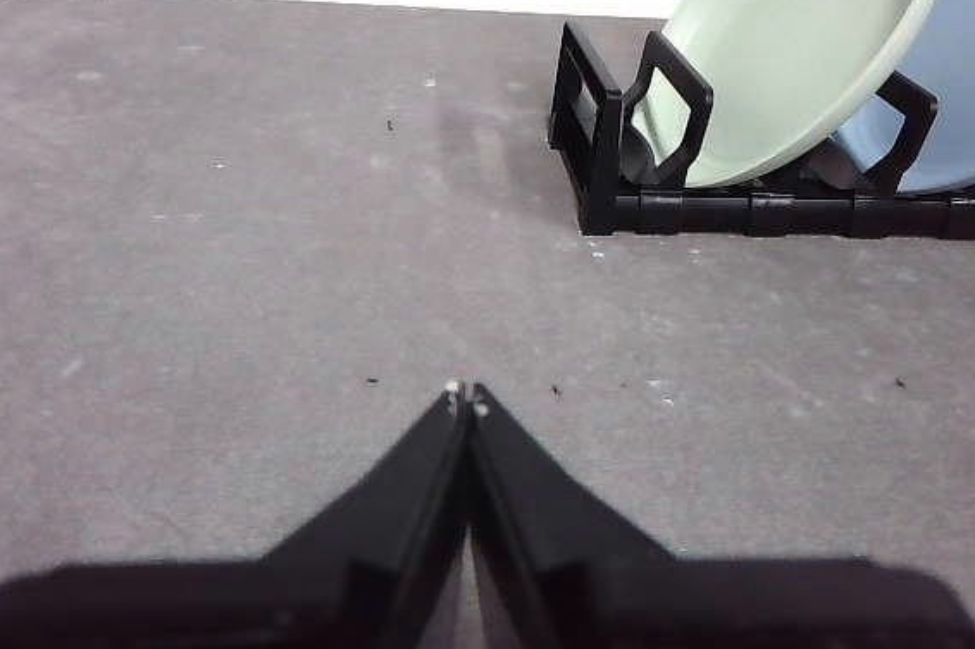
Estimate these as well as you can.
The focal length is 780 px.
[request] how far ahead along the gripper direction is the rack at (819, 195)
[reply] About 29 centimetres.
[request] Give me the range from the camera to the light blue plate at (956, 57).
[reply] About 45 centimetres.
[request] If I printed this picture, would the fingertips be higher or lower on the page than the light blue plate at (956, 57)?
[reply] Lower.
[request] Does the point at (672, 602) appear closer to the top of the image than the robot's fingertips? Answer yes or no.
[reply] No.
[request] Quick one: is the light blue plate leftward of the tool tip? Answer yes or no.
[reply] No.
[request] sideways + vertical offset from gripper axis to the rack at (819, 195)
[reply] Right: 19 centimetres, down: 5 centimetres.
